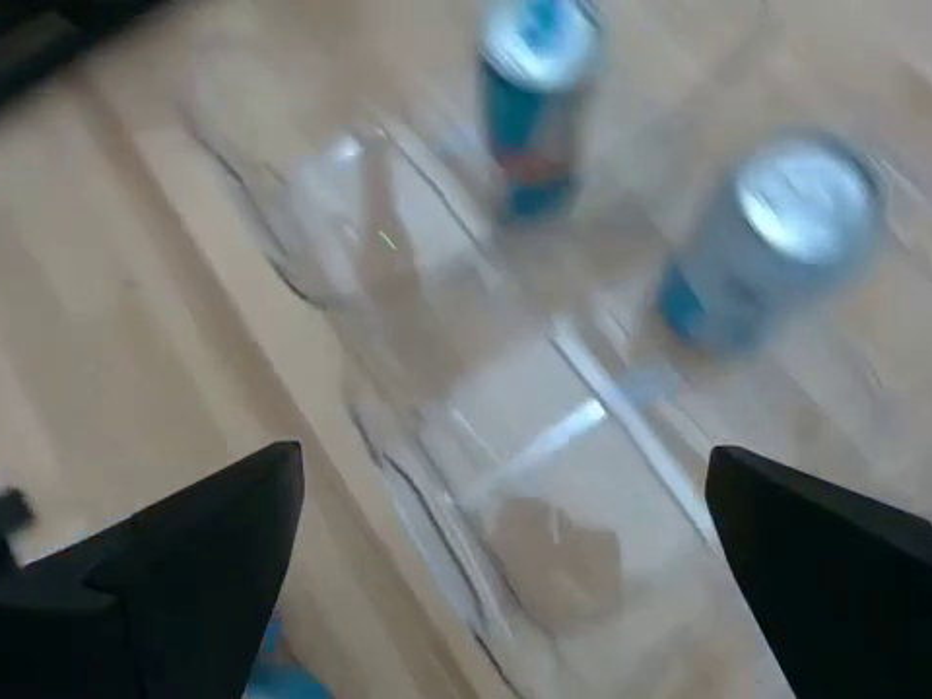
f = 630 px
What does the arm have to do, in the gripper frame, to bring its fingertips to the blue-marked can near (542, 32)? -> right: 2.7 cm, up: 8.9 cm, forward: 18.7 cm
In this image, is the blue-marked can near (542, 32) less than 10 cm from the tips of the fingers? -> no
